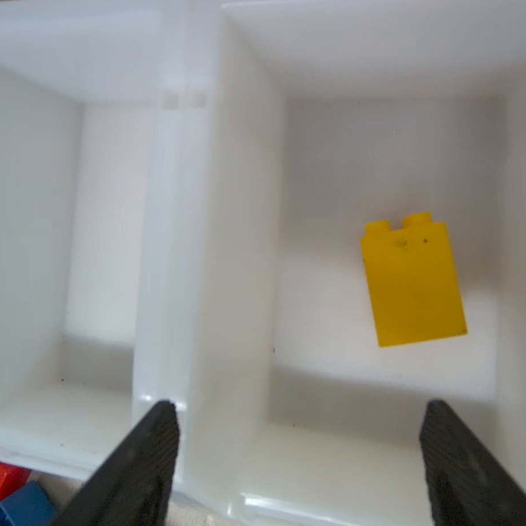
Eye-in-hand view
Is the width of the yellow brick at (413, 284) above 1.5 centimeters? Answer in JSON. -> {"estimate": true}
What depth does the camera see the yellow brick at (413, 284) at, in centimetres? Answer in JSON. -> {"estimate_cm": 14.0}
